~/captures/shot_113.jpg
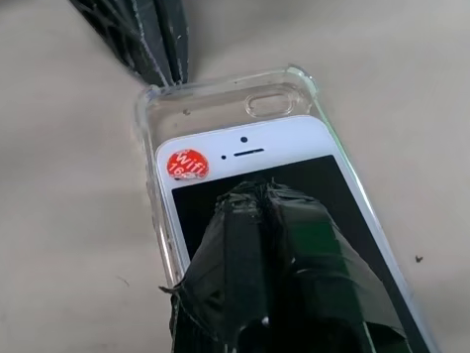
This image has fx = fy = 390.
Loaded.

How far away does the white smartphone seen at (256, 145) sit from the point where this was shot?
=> 11.5 cm
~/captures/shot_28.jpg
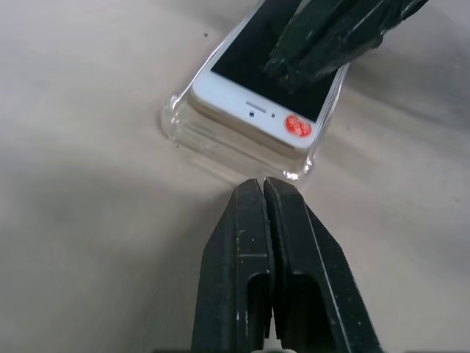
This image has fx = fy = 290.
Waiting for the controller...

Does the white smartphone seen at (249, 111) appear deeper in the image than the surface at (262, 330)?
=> Yes
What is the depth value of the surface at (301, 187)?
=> 11.6 cm
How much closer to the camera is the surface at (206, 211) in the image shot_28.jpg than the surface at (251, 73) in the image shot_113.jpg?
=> 2.5 cm
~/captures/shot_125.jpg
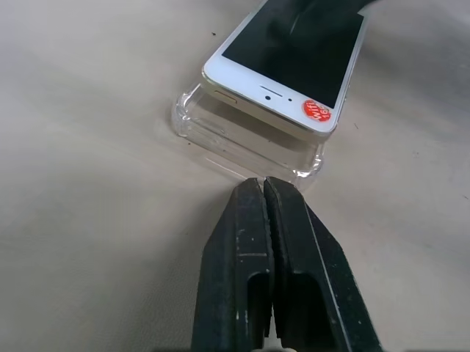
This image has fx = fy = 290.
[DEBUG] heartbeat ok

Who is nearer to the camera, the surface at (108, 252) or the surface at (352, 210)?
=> The surface at (108, 252)
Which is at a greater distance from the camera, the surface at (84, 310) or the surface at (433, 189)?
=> The surface at (433, 189)
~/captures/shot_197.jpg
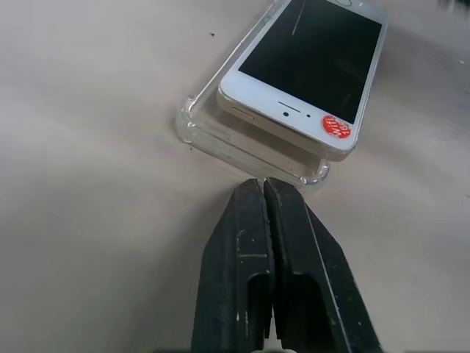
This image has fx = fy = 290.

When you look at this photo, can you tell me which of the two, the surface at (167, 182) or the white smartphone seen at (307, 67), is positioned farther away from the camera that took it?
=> The white smartphone seen at (307, 67)
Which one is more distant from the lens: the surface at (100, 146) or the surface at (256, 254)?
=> The surface at (100, 146)
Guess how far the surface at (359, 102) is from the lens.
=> 12.0 cm
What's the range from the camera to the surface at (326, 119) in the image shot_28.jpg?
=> 12.1 cm
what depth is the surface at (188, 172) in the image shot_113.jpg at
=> 10.8 cm
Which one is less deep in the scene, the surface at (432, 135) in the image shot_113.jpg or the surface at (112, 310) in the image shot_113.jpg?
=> The surface at (112, 310) in the image shot_113.jpg
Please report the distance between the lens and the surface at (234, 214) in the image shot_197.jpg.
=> 7.2 cm
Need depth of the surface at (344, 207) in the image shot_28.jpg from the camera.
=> 11.6 cm
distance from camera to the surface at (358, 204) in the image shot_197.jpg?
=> 11.4 cm
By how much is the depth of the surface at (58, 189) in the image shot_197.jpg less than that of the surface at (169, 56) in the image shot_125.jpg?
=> 3.8 cm
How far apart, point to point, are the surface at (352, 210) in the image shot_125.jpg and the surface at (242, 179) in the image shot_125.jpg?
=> 4.5 cm
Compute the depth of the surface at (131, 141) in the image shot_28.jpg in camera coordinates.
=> 10.8 cm
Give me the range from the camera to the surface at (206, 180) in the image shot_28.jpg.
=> 10.8 cm
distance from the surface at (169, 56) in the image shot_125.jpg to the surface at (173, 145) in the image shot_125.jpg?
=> 4.7 cm
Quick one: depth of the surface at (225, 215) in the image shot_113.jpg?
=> 8.2 cm
